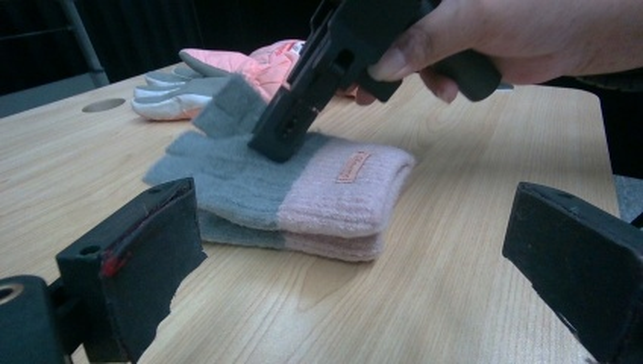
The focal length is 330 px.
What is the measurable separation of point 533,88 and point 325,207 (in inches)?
13.06

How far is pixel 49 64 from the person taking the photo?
1.131 meters

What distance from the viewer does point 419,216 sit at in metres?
0.202

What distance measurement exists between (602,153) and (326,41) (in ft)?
0.768

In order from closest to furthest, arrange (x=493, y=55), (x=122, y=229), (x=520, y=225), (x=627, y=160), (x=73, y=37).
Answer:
(x=122, y=229) → (x=520, y=225) → (x=493, y=55) → (x=627, y=160) → (x=73, y=37)

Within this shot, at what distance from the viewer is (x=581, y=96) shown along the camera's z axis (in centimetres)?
34.0

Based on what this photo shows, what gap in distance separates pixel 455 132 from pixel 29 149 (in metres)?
0.405

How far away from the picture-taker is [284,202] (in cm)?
17.1

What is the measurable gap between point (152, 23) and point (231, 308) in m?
1.381

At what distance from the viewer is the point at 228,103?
0.693 ft

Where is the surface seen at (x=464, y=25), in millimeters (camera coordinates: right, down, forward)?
(71, -79, 163)

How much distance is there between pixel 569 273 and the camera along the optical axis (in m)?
0.074

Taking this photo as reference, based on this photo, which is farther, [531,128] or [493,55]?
[531,128]

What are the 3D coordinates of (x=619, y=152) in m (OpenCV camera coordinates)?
(0.862, -0.087, 0.945)

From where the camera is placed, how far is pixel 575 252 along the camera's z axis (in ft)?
0.236

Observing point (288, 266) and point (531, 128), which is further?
point (531, 128)

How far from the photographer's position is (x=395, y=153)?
18.8cm

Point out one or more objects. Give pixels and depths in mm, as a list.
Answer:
- gloves (352, 200): 163 mm
- glove (249, 178): 186 mm
